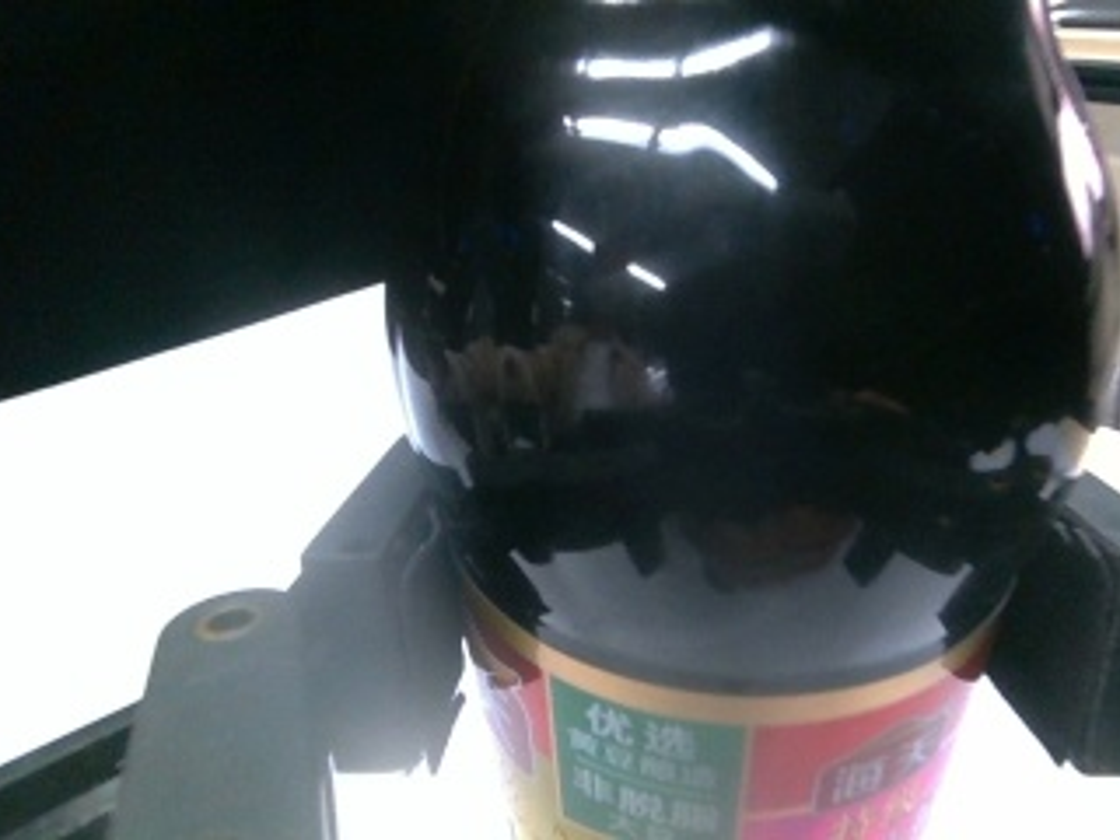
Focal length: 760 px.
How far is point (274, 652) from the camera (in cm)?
6.0
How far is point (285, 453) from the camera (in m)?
0.328
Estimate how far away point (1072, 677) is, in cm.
7.5
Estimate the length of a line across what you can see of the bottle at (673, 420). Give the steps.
True size: about 5.3 cm
Endpoints: (411, 420), (1093, 420)
Apparent size = 1093 - 411 = 682 px
